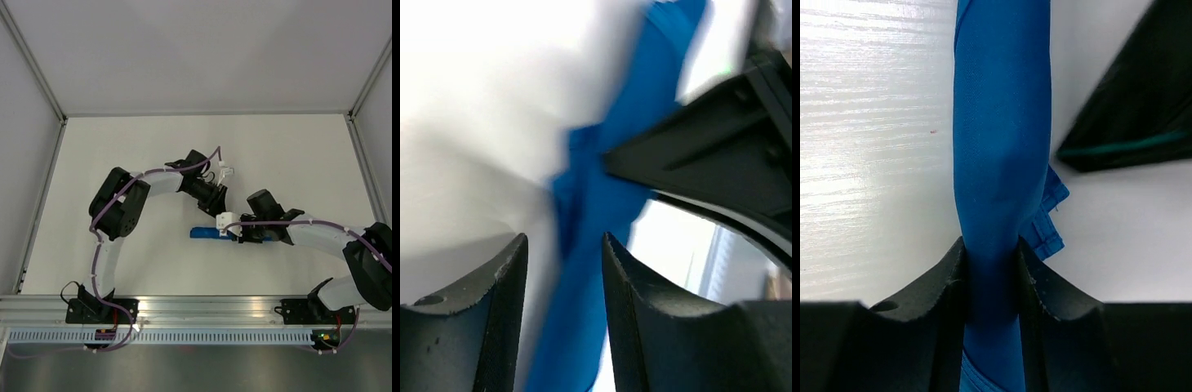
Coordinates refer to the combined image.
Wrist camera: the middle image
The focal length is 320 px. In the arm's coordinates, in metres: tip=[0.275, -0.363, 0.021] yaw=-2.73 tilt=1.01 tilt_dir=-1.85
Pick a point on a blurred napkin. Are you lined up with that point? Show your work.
Blurred napkin: pixel (593, 196)
Going straight down, the gripper lands at: (540, 231)
Error right in the picture ≈ 0.026 m
Error up in the picture ≈ 0.016 m
Picture right, in the arm's axes = (cos(yaw), sin(yaw)) = (cos(-2.73), sin(-2.73)) = (-0.916, -0.400)
Picture up, in the arm's axes = (-sin(yaw), cos(yaw)) = (0.400, -0.916)
Move = error right × picture right + error up × picture up = 0.026 × (-0.916, -0.400) + 0.016 × (0.400, -0.916) = (-0.017, -0.025) m
Goal = tip + move = (0.275, -0.363) + (-0.017, -0.025) = (0.258, -0.388) m
Length of the move = √((-0.017)² + (-0.025)²) = 0.030 m
Lined up (within 0.02 m)? 0.030 ≥ 0.02, so no
